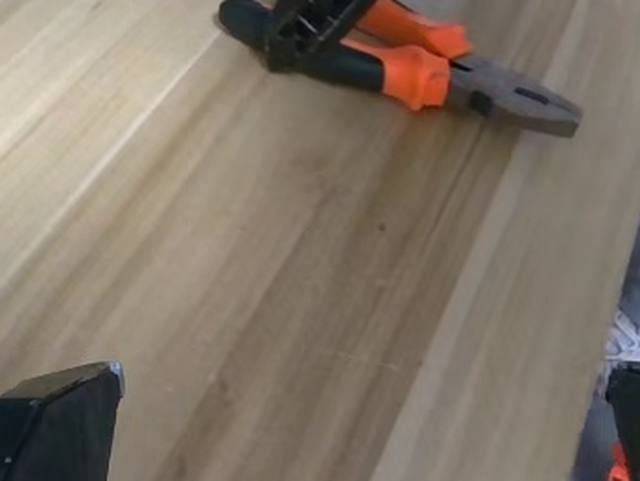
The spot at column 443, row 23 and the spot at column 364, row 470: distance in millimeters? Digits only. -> 203
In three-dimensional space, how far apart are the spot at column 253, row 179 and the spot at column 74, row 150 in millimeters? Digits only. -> 68
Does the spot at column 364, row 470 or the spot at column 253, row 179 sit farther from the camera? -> spot at column 253, row 179
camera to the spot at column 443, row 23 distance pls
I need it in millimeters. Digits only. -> 328
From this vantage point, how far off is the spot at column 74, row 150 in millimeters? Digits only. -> 276
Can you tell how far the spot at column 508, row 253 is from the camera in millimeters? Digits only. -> 272
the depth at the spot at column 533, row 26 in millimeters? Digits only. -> 362
